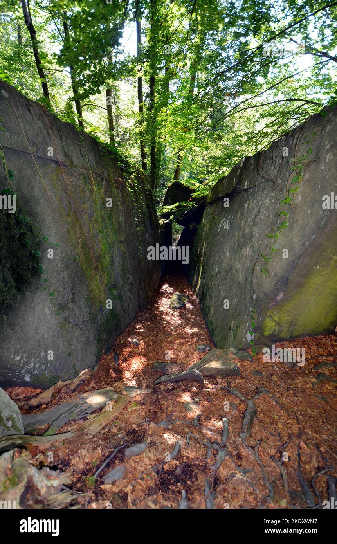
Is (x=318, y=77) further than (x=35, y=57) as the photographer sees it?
No

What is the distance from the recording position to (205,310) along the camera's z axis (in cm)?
734

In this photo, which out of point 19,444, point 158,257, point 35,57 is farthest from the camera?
point 158,257

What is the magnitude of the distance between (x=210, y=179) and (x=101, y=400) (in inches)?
308

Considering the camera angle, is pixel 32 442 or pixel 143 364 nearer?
pixel 32 442

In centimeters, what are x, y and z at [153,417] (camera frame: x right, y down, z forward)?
(-20, 189, 296)

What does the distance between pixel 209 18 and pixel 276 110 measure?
2.61 metres

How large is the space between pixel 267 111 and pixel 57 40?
689 centimetres

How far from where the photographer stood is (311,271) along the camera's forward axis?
3.88 meters

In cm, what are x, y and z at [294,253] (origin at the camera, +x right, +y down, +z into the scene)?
(215, -32, 388)

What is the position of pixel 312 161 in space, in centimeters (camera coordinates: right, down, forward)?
(233, -179, 368)

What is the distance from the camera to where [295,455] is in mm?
2363

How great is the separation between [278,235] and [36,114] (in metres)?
4.41

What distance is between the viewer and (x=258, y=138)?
538 cm

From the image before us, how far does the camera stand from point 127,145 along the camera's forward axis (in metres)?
8.91

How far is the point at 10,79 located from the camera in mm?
3023

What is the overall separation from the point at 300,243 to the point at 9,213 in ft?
14.6

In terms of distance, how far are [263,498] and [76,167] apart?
5381mm

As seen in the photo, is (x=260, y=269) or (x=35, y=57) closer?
(x=260, y=269)

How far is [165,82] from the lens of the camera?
5.52 m

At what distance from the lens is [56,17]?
5.84m

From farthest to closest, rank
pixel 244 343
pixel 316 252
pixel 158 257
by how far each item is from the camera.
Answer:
pixel 158 257 > pixel 244 343 > pixel 316 252

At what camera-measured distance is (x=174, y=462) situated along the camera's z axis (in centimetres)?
231
